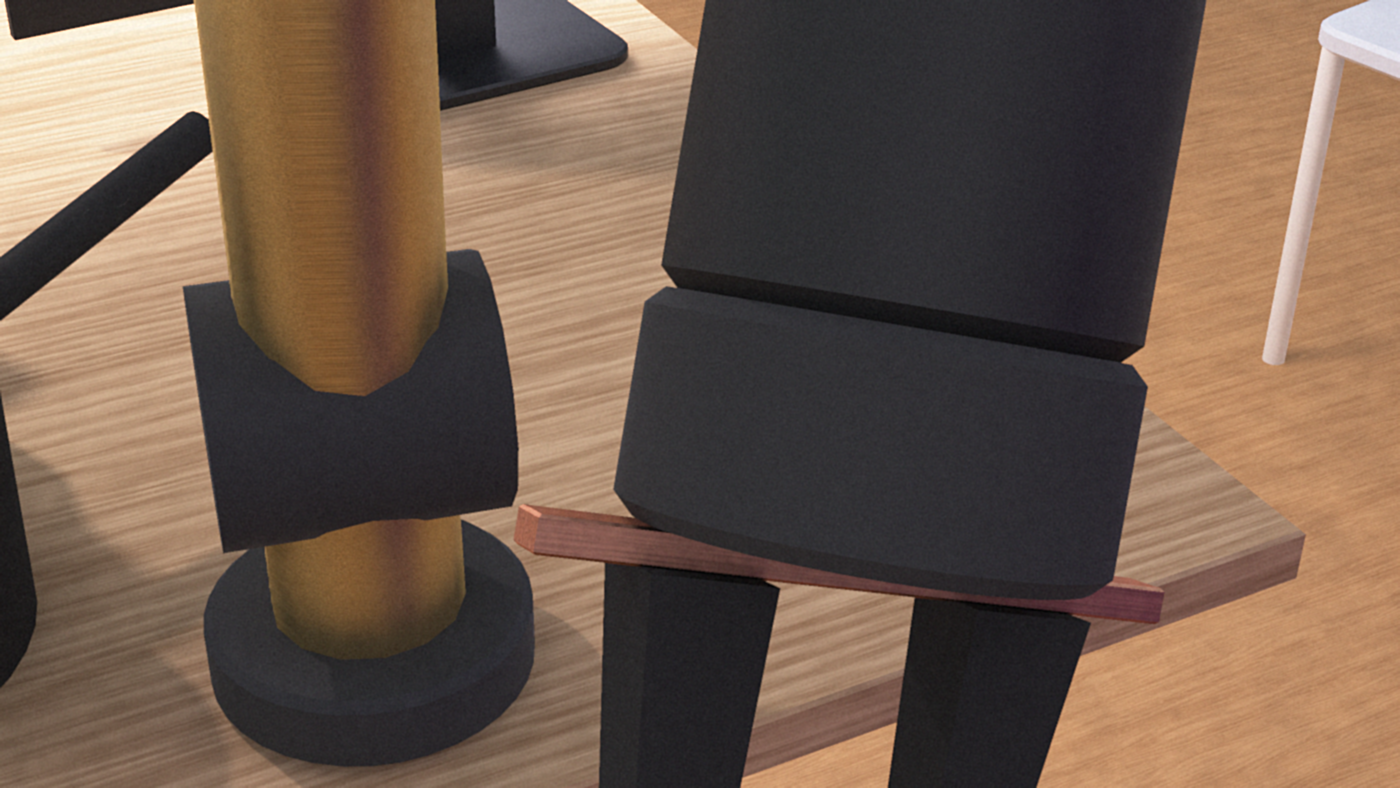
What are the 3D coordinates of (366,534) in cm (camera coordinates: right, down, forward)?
(-12.8, 5.4, 78.3)

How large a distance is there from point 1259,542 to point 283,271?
18.91 inches

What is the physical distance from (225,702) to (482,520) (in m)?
0.169

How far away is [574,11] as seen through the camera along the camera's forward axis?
1.435 metres

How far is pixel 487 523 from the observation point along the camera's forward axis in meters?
0.951

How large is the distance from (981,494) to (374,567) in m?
0.541

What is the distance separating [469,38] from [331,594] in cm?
65.2

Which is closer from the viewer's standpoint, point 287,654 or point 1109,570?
point 1109,570

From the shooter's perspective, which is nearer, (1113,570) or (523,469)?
(1113,570)

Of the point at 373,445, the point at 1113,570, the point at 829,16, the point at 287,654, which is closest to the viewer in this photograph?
the point at 829,16

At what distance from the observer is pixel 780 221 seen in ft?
0.932

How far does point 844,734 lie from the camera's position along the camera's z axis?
0.869m

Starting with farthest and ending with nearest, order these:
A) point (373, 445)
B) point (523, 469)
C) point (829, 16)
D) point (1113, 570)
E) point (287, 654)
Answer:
point (523, 469) > point (287, 654) > point (373, 445) > point (1113, 570) > point (829, 16)

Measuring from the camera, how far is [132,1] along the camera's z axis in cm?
125.7

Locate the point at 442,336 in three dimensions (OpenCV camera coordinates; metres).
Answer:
(-0.095, -0.021, 0.755)

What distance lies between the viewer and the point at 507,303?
3.668 ft

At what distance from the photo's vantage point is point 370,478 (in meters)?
0.755

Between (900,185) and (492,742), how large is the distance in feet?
1.923

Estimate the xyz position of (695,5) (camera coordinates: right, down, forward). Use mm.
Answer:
(-8, -682, 3587)

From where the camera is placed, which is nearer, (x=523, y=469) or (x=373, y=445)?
(x=373, y=445)

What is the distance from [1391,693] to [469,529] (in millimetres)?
1471

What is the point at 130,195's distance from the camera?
945 mm

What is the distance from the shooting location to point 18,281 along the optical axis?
0.903m
